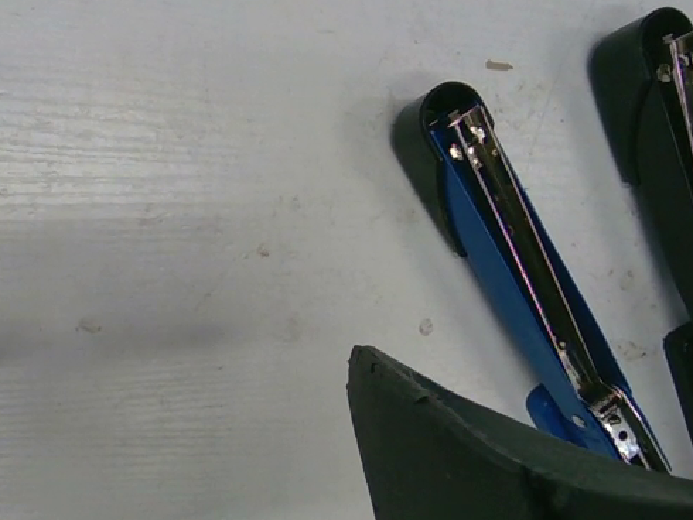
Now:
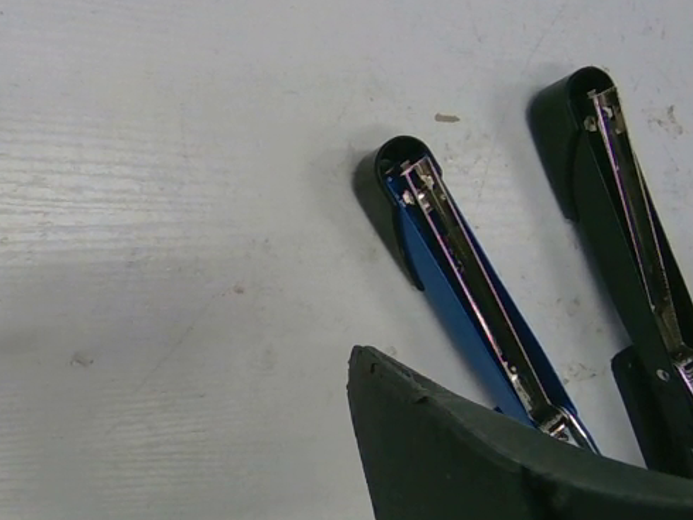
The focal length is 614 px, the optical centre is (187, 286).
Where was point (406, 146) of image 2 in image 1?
[455, 93]
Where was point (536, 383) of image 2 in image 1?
[587, 360]
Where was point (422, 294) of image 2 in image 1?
[464, 261]
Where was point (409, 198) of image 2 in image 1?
[457, 152]
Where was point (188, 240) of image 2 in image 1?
[209, 196]
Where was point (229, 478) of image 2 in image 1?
[248, 457]
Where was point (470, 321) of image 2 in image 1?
[519, 291]
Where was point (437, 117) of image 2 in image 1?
[488, 64]
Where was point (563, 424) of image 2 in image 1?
[615, 404]
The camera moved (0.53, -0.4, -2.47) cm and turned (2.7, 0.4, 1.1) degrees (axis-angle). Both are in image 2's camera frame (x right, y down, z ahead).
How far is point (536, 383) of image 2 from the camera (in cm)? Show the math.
In image 1: (587, 360)
Lens distortion: small
Without the rotation = (587, 360) rotated by (-2.7, -0.4, -1.1) degrees = (585, 381)
Shift in x = 585 - 536 = 49 px
Pixels from centre = 585 - 187 = 398 px
Depth = (focal length * move right - pixels from centre * move ahead) / shift = (614 * 0.53 - 398 * (-2.47)) / 49 = (325.42 - (-983.06)) / 49 = 1308.48 / 49 = 26.7 cm
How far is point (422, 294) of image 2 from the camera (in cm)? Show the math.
In image 1: (464, 261)
Lens distortion: small
Without the rotation = (464, 261) rotated by (-2.7, -0.4, -1.1) degrees = (458, 285)
Shift in x = 458 - 422 = 36 px
Pixels from centre = 458 - 187 = 271 px
Depth = (focal length * move right - pixels from centre * move ahead) / shift = (614 * 0.53 - 271 * (-2.47)) / 36 = (325.42 - (-669.37)) / 36 = 994.79 / 36 = 27.6 cm
